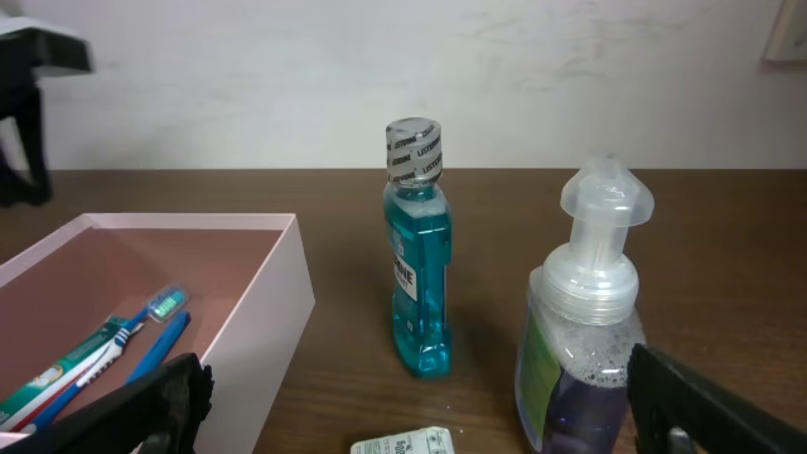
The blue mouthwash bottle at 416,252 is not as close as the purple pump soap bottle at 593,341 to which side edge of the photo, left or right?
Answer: right
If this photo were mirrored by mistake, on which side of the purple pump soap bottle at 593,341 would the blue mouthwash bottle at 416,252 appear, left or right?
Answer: right
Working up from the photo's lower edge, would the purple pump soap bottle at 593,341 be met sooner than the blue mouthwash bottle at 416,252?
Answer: yes
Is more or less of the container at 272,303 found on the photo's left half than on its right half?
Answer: more
